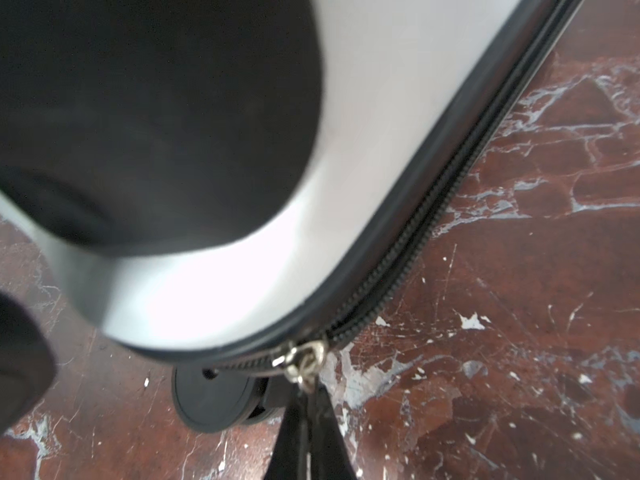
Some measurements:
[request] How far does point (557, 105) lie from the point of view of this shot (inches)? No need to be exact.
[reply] Approx. 8 inches.
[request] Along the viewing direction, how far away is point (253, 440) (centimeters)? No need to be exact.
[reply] Approx. 16 centimeters.
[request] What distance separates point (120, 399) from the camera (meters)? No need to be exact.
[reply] Approx. 0.19 meters.
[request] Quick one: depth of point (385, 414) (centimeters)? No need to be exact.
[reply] Approx. 15 centimeters.
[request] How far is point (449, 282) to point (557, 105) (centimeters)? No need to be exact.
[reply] Approx. 14 centimeters.
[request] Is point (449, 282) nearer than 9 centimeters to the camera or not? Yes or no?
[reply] No.
